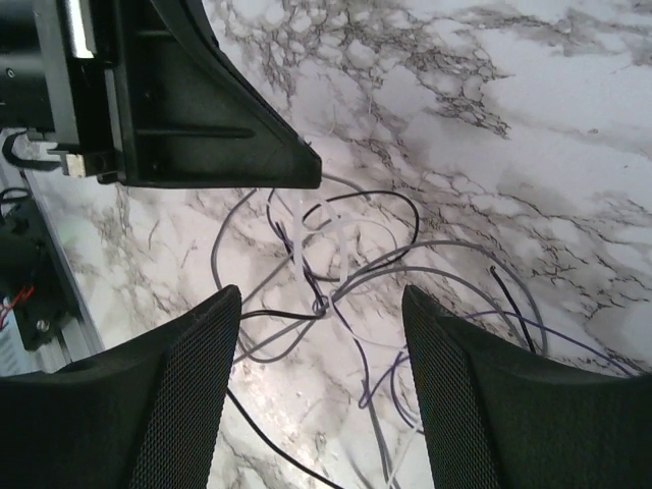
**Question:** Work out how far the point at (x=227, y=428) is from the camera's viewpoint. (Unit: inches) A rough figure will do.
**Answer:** Approximately 12 inches

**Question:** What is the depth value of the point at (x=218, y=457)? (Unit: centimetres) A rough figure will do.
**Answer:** Approximately 30 centimetres

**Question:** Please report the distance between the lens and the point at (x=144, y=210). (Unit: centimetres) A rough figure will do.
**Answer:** Approximately 42 centimetres

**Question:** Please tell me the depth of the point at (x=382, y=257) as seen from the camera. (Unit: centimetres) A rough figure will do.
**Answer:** Approximately 31 centimetres

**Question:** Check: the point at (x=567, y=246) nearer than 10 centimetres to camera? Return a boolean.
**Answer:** False

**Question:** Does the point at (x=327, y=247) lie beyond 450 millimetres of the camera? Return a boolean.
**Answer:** False

